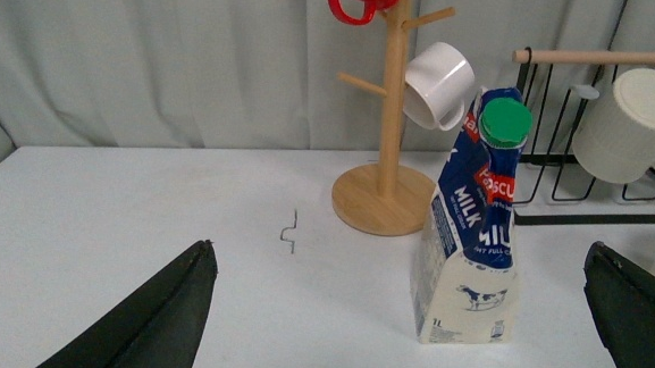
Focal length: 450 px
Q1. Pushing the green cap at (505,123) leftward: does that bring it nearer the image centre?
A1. yes

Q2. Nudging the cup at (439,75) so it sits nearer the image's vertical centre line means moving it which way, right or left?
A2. left

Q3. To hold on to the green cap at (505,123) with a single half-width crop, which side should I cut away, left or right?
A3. left

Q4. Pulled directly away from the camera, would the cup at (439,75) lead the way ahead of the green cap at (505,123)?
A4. yes

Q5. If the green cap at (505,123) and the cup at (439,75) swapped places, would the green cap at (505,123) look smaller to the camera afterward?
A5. yes

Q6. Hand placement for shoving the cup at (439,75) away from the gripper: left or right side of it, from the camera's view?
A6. left

